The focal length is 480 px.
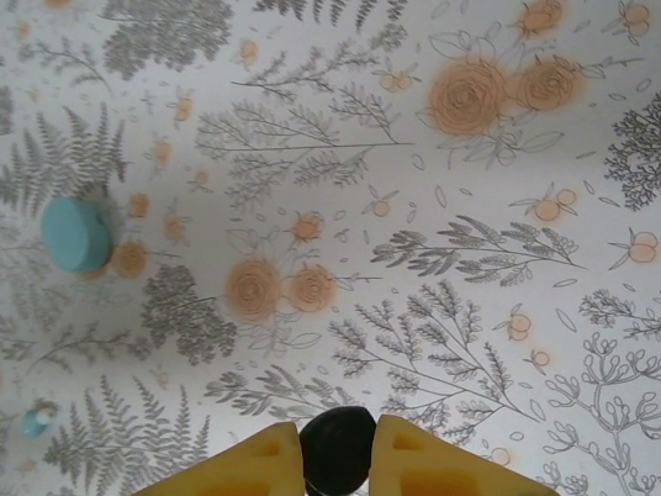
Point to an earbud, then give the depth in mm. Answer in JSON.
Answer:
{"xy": [338, 439], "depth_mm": 86}

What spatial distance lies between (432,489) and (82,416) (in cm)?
35.8

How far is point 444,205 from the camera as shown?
271 millimetres

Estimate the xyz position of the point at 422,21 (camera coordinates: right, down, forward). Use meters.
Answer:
(0.055, -0.134, 0.289)

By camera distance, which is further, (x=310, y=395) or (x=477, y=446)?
(x=310, y=395)

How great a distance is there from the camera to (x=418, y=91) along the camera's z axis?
0.284 metres

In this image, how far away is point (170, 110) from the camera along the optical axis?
0.354m

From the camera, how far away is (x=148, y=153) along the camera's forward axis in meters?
0.357

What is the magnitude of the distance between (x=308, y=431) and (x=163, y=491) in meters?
0.029

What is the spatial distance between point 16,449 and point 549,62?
466 millimetres

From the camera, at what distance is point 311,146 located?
30.7 centimetres

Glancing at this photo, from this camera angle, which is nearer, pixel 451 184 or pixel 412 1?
pixel 451 184

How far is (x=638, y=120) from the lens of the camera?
240 mm

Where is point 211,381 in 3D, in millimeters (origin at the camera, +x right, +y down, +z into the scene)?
(-78, 88, 314)

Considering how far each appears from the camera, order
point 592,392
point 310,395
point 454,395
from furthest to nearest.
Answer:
point 310,395 > point 454,395 > point 592,392

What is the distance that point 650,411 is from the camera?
0.222 m

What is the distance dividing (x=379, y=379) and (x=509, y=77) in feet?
0.599

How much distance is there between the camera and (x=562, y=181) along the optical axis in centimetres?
24.9
